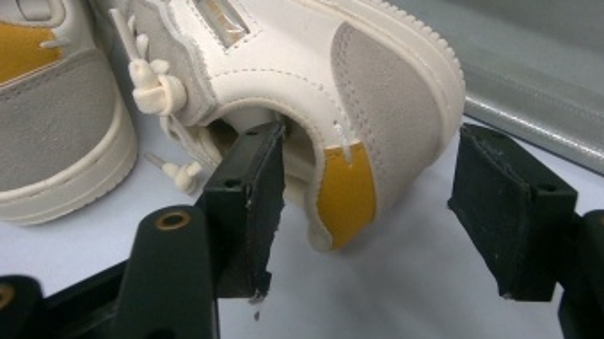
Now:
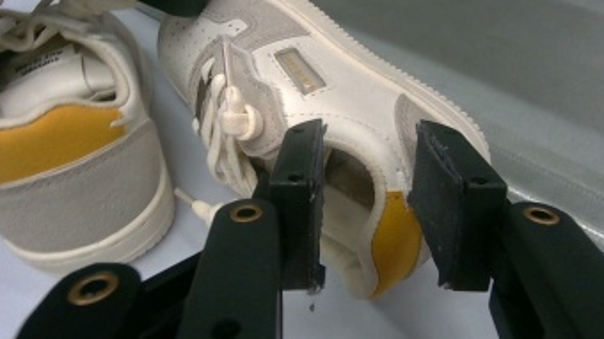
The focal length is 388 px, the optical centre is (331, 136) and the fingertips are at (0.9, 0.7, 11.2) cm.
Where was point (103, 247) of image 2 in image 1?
[53, 185]
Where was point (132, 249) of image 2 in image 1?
[89, 187]
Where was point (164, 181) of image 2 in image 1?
[120, 115]
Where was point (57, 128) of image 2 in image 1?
out of view
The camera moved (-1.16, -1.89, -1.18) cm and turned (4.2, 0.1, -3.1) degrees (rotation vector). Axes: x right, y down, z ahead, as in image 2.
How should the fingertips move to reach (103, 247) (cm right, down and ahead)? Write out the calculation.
In image 1: (53, 185)
Lens distortion: small
With the camera's turn undone = (53, 185) rotated by (-4.2, -0.1, 3.1) degrees = (46, 199)
Disparity in x = 46 - 103 = -57 px
Pixels from centre = 46 - 331 = -285 px
Depth = (focal length * move right - pixels from centre * move ahead) / disparity = (388 * (-1.16) - (-285) * (-1.18)) / (-57) = (-450.08 - 336.3) / (-57) = -786.38 / (-57) = 13.8 cm
Right of the camera = (x - centre x) * depth / focal length = (103 - 331) * 13.8 / 388 = -8.1 cm
Down from the camera = (y - centre y) * depth / focal length = (247 - 136) * 13.8 / 388 = 3.9 cm
From the fingertips = (right, down, depth) - fingertips = (-8.1, 3.9, 13.8) - (0.9, 0.7, 11.2) = (-9.0, 3.2, 2.6) cm
Between the fingers? no
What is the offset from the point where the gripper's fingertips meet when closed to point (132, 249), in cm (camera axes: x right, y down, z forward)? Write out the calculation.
In image 1: (89, 187)
Lens distortion: small
With the camera's turn undone = (89, 187) rotated by (-4.2, -0.1, 3.1) degrees = (82, 203)
Disparity in x = 82 - 132 = -50 px
Pixels from centre = 82 - 331 = -249 px
Depth = (focal length * move right - pixels from centre * move ahead) / disparity = (388 * (-1.16) - (-249) * (-1.18)) / (-50) = (-450.08 - 293.82) / (-50) = -743.9 / (-50) = 14.9 cm
Right of the camera = (x - centre x) * depth / focal length = (132 - 331) * 14.9 / 388 = -7.6 cm
Down from the camera = (y - centre y) * depth / focal length = (249 - 136) * 14.9 / 388 = 4.3 cm
From the fingertips = (right, down, depth) - fingertips = (-7.6, 4.3, 14.9) - (0.9, 0.7, 11.2) = (-8.5, 3.6, 3.7) cm
Between the fingers? no
